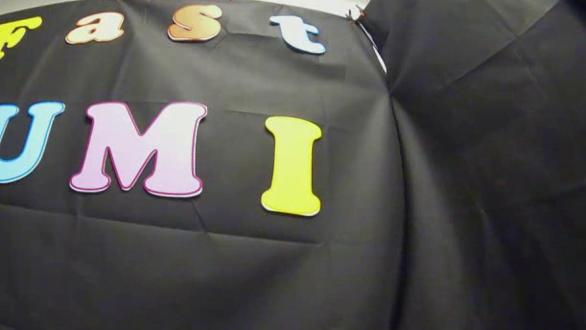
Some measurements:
(1) From the camera, how far is the spot at pixel (194, 315)? Reply in plain English.
Solution: Close to 62.6 cm.
(2) What's the range from the camera to the spot at pixel (325, 114)? Reply in plain English.
Solution: Estimated at 98.3 cm.
(3) Who's closer to the camera, the spot at pixel (323, 174) or the spot at pixel (133, 307)? Reply in plain English.
Solution: I'd say the spot at pixel (133, 307).
